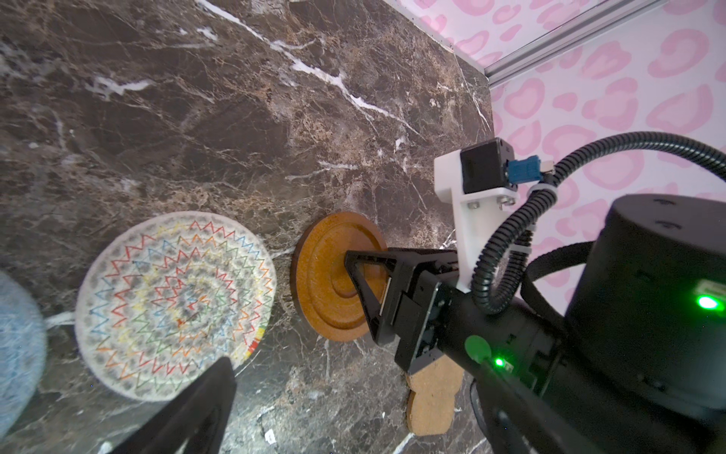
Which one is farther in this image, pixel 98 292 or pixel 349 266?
pixel 349 266

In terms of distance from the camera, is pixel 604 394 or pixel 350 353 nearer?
pixel 604 394

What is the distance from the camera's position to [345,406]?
0.232 metres

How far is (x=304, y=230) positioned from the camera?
220 millimetres

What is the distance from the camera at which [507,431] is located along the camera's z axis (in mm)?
79

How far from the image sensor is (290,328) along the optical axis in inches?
8.08

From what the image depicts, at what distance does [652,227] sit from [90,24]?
0.281m

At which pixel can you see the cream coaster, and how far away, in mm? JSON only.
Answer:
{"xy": [173, 303], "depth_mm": 154}

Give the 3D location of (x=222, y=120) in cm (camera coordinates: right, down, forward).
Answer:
(-9.6, -7.3, 18.6)

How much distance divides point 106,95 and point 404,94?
0.289 meters

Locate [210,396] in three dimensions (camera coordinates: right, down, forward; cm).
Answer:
(-4.4, 4.9, 7.8)

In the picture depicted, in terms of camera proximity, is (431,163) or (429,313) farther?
(431,163)

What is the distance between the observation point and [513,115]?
0.537 metres

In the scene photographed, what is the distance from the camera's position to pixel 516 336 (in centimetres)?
13.8

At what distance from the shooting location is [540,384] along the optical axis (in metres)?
0.125

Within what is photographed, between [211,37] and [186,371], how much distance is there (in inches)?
8.43

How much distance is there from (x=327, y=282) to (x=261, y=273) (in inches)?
2.23

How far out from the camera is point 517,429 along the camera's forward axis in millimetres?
74
